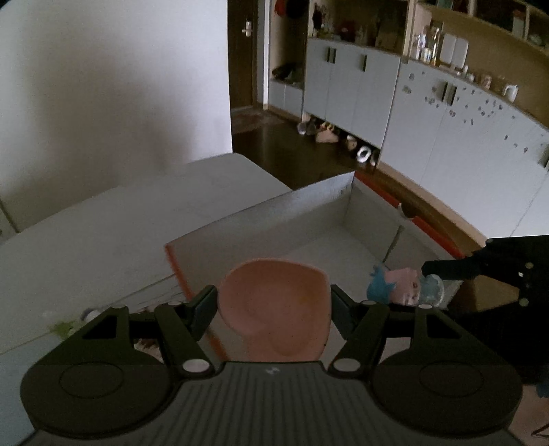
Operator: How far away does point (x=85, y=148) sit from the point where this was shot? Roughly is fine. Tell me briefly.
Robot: 879 mm.
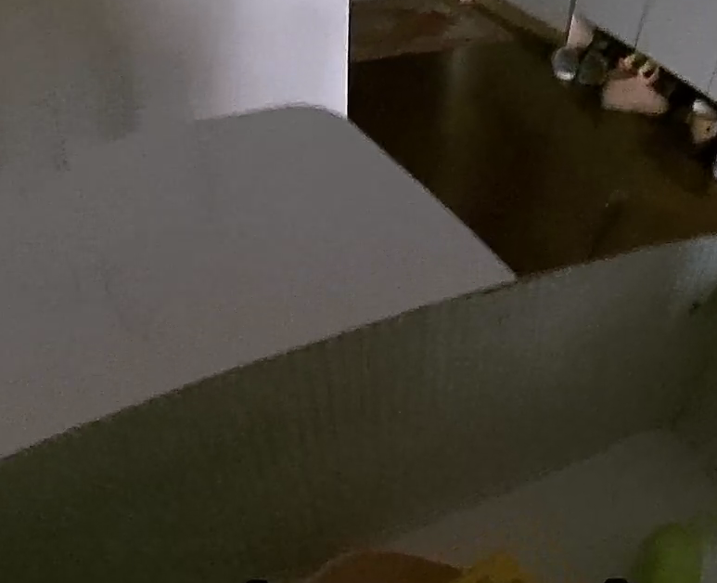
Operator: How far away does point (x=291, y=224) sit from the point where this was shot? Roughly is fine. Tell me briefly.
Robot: 380 mm.
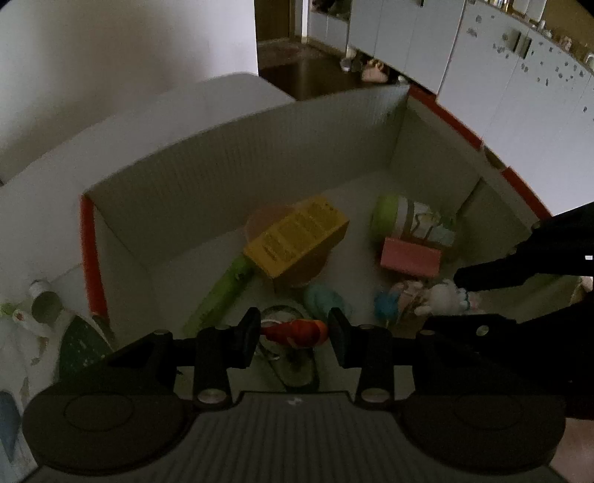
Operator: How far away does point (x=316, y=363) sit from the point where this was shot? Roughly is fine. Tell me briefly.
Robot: 185 mm.
